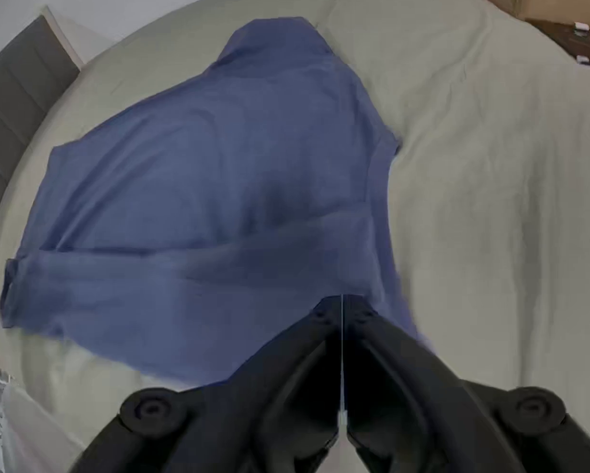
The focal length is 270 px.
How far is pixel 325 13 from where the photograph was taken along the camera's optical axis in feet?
1.234

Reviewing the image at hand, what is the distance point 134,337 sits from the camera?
0.217 meters

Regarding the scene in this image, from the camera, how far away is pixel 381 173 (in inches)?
8.39

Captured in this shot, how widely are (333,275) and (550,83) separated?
36.0 cm

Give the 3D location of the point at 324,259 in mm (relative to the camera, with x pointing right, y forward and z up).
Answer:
(21, 199, -17)

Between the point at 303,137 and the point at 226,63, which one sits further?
the point at 226,63

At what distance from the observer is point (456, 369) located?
14.5 cm

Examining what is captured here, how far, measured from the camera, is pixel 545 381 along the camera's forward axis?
11.6cm

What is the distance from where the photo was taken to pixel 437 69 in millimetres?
248

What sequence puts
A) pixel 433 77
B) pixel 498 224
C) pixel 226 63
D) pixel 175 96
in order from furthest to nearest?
1. pixel 175 96
2. pixel 226 63
3. pixel 433 77
4. pixel 498 224

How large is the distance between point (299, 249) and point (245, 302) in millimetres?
58

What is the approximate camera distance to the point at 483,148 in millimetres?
195

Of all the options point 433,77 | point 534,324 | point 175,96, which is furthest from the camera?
point 175,96

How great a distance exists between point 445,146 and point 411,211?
76 millimetres

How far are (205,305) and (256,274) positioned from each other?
1.97 inches

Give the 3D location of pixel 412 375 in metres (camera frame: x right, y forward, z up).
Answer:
(0.029, 0.062, -0.038)

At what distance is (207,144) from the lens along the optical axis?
11.48 inches

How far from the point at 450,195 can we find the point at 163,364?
0.272 m

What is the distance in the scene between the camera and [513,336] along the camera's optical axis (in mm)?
138

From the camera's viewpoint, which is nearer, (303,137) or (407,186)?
(407,186)

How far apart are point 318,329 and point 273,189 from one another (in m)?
0.168

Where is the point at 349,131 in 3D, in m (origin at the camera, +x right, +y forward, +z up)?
(0.050, 0.240, 0.099)

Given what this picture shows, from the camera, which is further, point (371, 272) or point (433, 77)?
point (433, 77)
